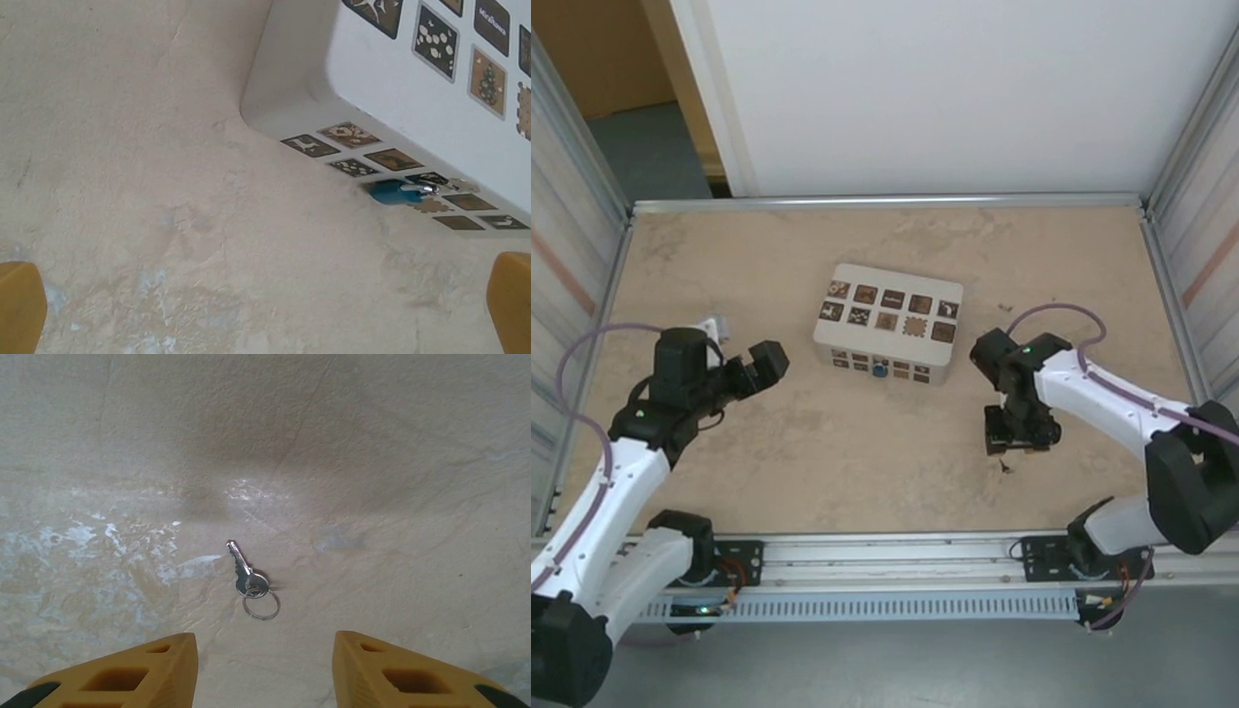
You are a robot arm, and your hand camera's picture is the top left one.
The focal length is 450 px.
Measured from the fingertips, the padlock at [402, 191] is 22cm away.
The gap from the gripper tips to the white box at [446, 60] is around 21cm.
